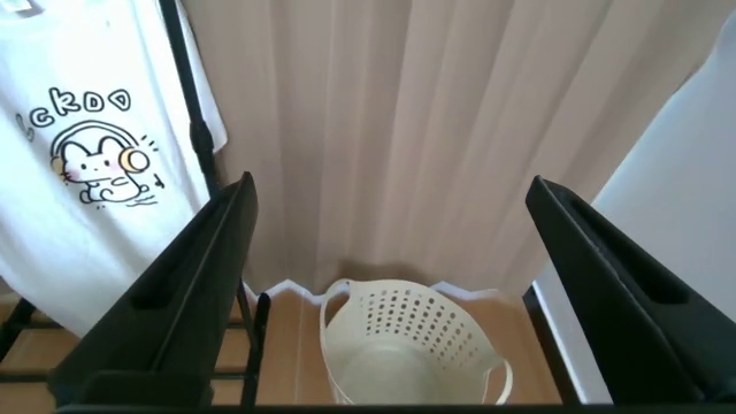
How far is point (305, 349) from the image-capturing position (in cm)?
118.0

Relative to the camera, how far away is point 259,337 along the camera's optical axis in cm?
117.3

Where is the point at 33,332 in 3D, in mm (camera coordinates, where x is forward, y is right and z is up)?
(1091, -1000, -369)

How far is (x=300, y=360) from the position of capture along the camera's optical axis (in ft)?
3.783

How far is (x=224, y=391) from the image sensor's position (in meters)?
1.048

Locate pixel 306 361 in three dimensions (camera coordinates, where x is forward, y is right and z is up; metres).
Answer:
(1.152, -0.189, -0.475)

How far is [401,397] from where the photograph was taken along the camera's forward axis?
1042 millimetres

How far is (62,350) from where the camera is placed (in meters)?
1.071

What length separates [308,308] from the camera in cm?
127.5

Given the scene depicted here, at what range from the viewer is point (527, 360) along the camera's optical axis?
1193 mm

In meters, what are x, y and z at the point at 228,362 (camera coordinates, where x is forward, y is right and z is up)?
(1.108, -0.418, -0.461)

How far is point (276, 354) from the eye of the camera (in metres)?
1.155
